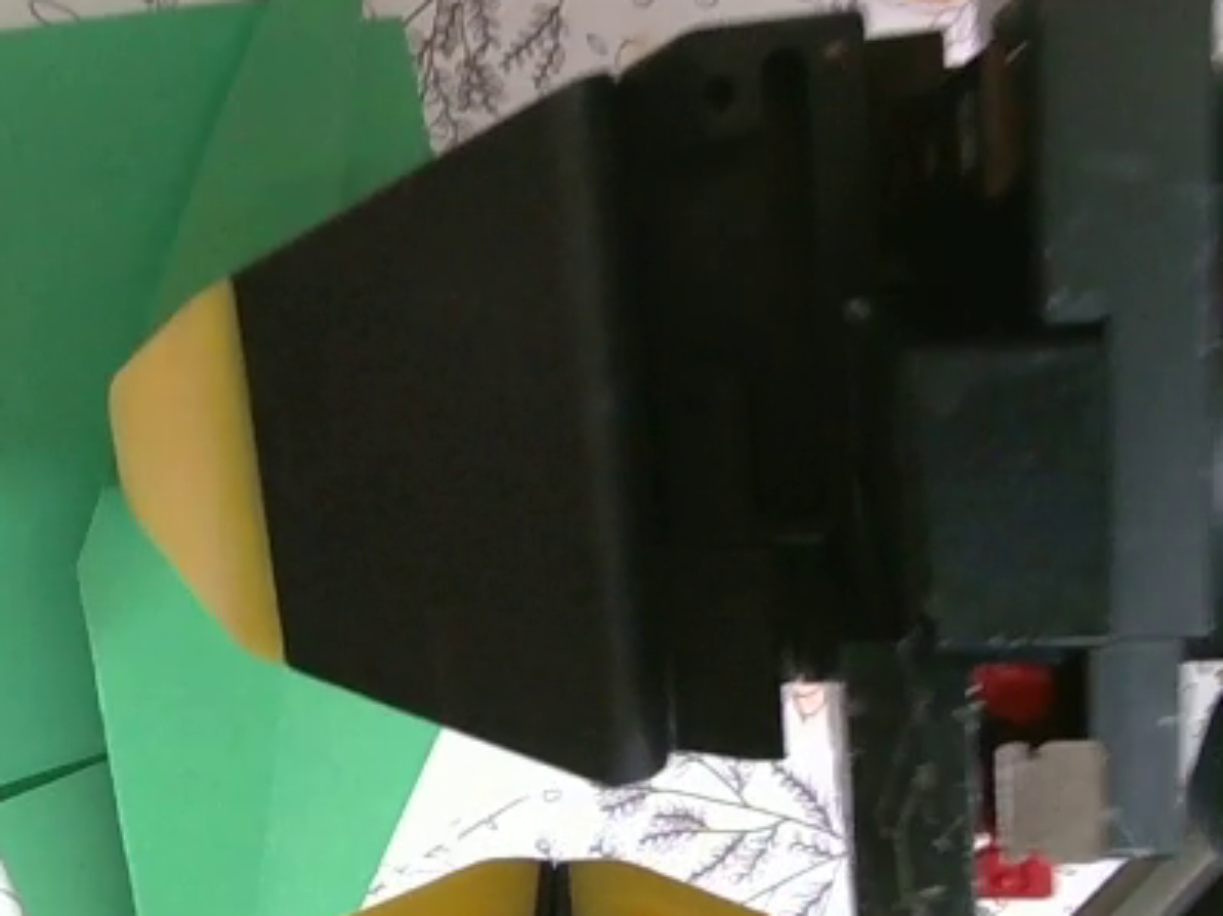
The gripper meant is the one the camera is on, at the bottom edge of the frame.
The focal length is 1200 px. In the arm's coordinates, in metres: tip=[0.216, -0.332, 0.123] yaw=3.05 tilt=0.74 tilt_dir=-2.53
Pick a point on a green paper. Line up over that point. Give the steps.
Green paper: pixel (53, 831)
Going straight down, the gripper lands at: (167, 715)
Gap right in the picture ~ -0.015 m
Gap up in the picture ~ -0.016 m
Picture right, in the arm's axes = (cos(yaw), sin(yaw)) = (cos(3.05), sin(3.05)) = (-0.996, 0.091)
Picture up, in the arm's axes = (-sin(yaw), cos(yaw)) = (-0.091, -0.996)
Move = gap right * picture right + gap up * picture up = -0.015 * (-0.996, 0.091) + (-0.016) * (-0.091, -0.996) = (0.016, 0.015) m
New position = tip + move = (0.216, -0.332) + (0.016, 0.015) = (0.232, -0.317) m
Distance to move = sqrt(0.016**2 + 0.015**2) = 0.022 m
Already lined up (within 0.02 m)? 0.022 >= 0.02, so no
